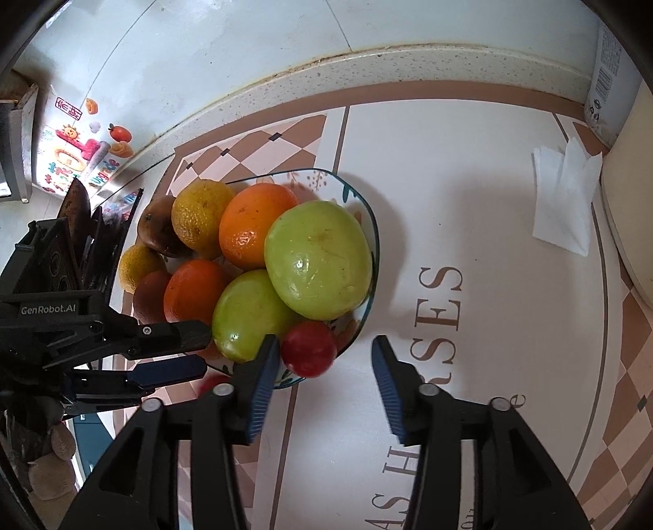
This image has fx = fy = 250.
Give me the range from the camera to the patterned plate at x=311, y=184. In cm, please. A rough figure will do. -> The camera is 18 cm from the patterned plate at x=311, y=184.
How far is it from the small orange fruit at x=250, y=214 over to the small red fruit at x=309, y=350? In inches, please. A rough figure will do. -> 4 in or so.
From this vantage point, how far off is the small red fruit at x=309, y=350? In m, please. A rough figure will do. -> 0.12 m.
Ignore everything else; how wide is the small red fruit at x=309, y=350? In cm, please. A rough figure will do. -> 3 cm or so.
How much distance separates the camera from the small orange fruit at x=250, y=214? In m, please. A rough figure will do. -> Looks like 0.15 m.
